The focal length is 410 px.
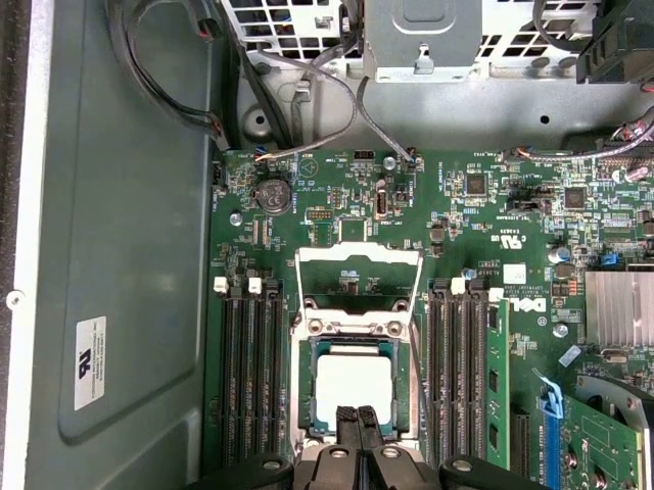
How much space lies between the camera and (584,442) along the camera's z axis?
0.651 feet

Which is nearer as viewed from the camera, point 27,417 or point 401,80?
point 27,417

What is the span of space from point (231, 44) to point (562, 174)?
226 mm

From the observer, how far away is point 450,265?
24.2cm

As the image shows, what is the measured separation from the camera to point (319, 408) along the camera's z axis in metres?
0.23

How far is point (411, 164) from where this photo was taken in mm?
238

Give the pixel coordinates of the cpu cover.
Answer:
(359,251)

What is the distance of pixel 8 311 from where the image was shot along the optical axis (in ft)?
0.34

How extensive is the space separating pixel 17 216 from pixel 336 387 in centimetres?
17.8

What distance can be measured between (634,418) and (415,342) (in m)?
0.10

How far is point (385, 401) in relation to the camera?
0.23 metres

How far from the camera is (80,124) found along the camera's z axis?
0.444ft

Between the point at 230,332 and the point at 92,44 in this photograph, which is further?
the point at 230,332

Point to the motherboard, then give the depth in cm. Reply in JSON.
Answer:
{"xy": [337, 204], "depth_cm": 24.9}

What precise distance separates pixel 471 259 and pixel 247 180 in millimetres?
146

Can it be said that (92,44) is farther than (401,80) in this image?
No

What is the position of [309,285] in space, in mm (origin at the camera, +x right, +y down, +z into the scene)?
(-11, 22, 247)

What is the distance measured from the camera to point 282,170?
253mm

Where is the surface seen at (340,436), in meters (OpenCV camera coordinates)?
(0.004, 0.058, 0.125)
